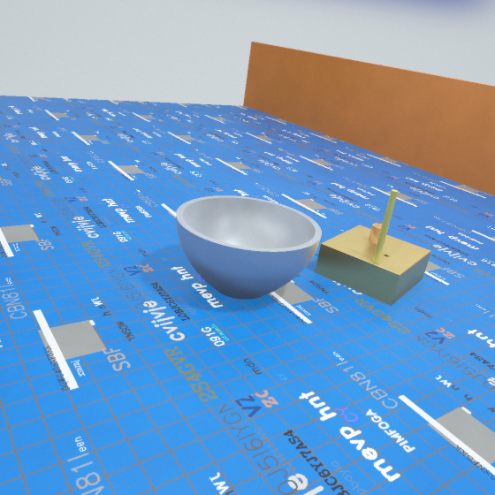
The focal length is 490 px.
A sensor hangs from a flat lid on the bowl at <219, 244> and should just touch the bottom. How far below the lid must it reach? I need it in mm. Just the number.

53

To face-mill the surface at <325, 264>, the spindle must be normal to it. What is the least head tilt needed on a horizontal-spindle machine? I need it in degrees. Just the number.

0

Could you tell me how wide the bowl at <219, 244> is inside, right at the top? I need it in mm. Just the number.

102

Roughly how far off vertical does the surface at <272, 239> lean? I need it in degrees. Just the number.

29

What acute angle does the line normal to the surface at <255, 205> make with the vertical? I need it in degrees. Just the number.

84

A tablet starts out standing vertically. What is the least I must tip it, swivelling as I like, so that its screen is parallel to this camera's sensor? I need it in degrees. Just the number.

24

